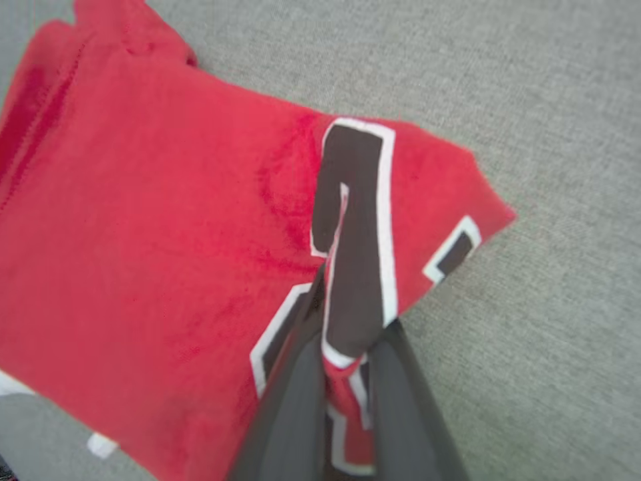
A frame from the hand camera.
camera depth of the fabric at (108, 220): 0.14 meters.
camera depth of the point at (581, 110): 0.11 meters.
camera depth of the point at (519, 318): 0.10 meters.
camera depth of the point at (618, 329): 0.09 meters.
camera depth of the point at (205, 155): 0.14 meters.
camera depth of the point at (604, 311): 0.10 meters.
